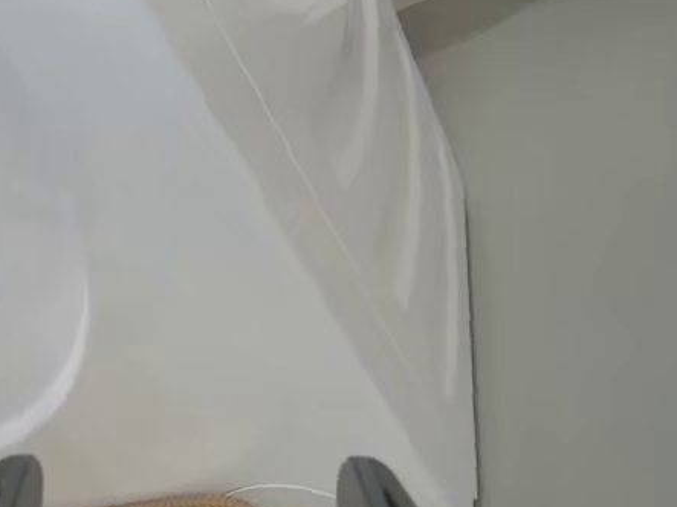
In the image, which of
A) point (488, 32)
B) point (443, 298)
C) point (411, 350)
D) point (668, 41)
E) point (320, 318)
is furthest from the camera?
point (488, 32)

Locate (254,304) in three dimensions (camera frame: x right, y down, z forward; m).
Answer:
(-0.041, 0.025, 0.371)

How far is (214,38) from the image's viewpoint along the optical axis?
12.78 inches

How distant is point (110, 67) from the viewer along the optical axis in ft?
0.958

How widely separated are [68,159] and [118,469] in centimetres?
24.7

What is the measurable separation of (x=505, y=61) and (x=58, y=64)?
0.771 m

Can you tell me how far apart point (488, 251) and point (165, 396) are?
0.414 m

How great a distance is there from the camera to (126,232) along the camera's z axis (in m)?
0.346

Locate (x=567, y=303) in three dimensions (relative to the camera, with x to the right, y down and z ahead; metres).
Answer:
(0.181, 0.044, 0.667)

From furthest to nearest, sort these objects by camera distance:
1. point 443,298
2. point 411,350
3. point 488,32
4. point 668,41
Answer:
point 488,32, point 668,41, point 443,298, point 411,350

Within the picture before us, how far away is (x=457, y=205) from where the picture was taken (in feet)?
2.387

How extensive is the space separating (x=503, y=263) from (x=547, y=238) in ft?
0.138

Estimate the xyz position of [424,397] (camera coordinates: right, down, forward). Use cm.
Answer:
(4.9, 8.6, 45.9)

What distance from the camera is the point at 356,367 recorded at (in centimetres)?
39.7

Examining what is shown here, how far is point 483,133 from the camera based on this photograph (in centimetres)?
90.3

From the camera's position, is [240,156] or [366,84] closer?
[240,156]

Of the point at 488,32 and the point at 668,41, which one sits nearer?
the point at 668,41

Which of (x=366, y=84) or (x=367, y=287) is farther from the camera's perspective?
(x=366, y=84)

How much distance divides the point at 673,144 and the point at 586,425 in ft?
1.000

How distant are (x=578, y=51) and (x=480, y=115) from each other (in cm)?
11.9

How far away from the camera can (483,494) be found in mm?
560

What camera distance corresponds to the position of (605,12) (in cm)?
96.3

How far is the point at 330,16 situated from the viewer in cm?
50.0
